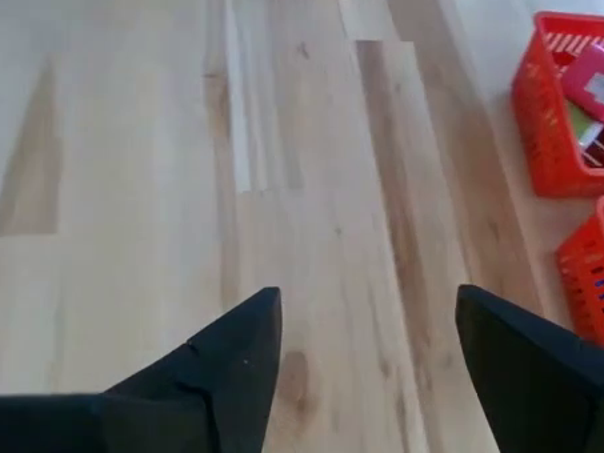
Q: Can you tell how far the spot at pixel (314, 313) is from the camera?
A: About 236 mm.
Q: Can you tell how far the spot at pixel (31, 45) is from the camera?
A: About 275 mm.
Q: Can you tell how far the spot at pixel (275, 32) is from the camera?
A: About 299 mm.
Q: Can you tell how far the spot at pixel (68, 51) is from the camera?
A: About 276 mm.
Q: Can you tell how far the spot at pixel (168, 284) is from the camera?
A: About 234 mm.
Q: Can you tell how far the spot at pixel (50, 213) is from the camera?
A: About 241 mm.
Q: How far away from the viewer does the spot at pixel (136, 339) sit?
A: About 223 mm.
